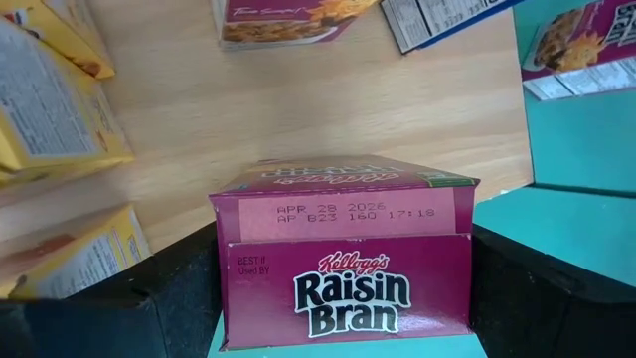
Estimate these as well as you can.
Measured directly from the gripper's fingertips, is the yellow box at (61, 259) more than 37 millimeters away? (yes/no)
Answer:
Yes.
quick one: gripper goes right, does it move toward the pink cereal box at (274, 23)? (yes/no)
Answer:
No.
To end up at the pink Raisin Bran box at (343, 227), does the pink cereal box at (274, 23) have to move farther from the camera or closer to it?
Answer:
closer
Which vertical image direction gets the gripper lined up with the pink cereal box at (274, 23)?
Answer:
up
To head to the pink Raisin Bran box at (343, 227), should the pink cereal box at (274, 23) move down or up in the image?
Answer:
down
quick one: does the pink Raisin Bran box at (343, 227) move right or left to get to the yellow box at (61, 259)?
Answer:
left
